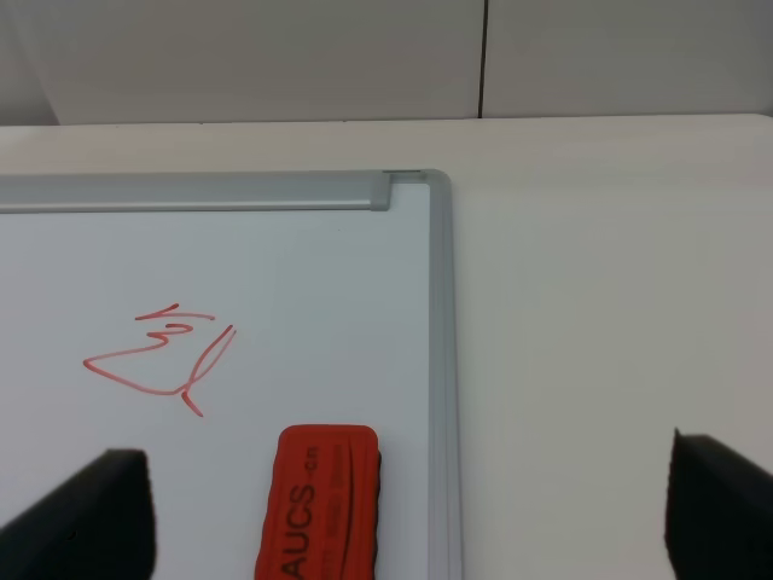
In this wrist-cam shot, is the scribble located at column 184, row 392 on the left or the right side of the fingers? left
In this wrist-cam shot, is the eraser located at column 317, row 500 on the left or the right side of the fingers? left
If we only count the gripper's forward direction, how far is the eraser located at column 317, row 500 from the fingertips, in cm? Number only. 21.7
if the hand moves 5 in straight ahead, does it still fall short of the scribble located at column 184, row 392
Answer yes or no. yes
